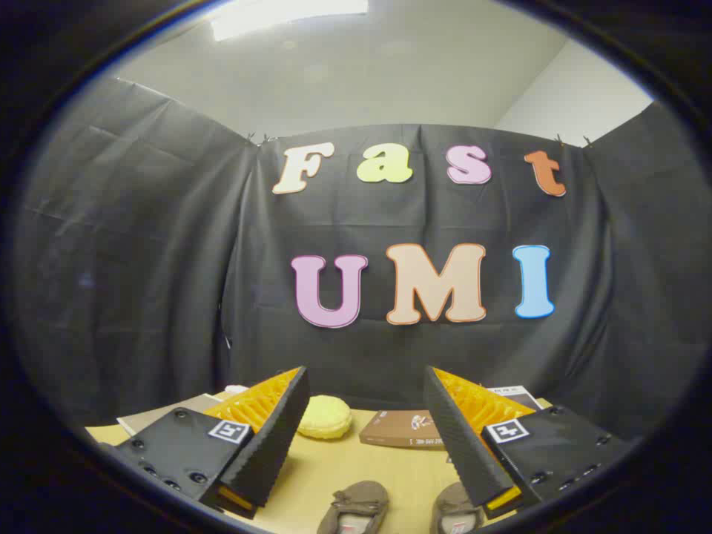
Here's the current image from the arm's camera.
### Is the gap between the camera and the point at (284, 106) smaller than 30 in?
no

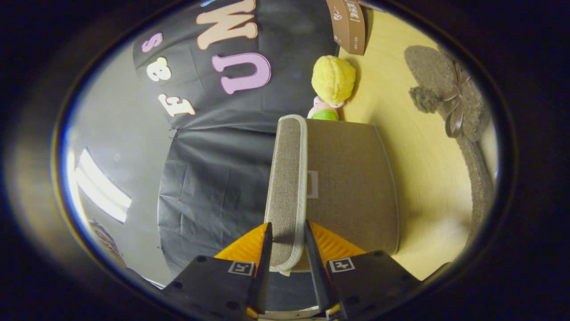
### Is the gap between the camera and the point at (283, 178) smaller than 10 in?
yes

